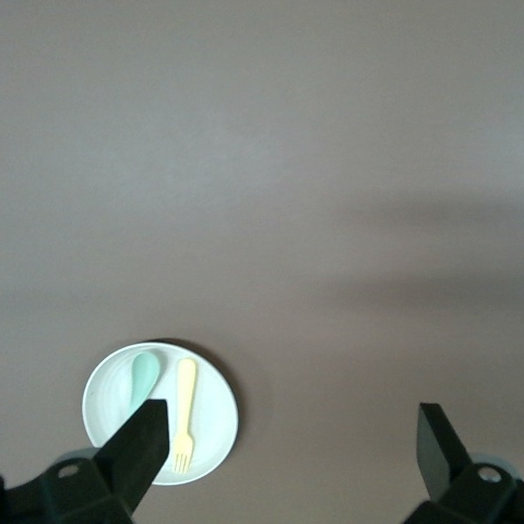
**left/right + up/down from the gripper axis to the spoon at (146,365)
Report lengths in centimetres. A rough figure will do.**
left 21 / down 10

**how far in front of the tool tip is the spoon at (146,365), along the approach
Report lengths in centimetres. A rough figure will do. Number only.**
37

